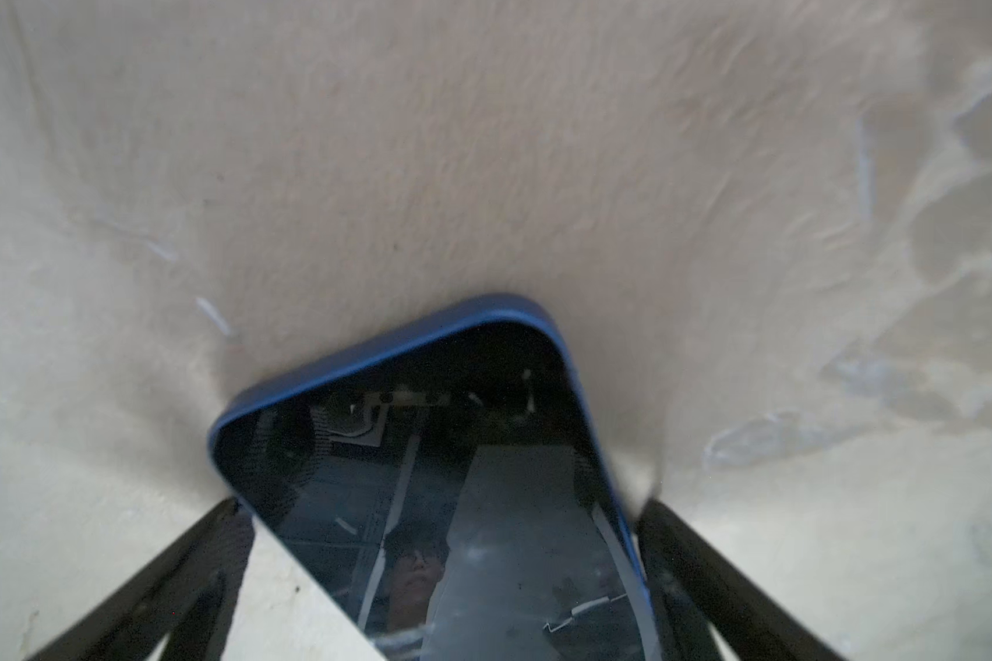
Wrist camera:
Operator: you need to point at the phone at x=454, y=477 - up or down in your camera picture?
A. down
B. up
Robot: B
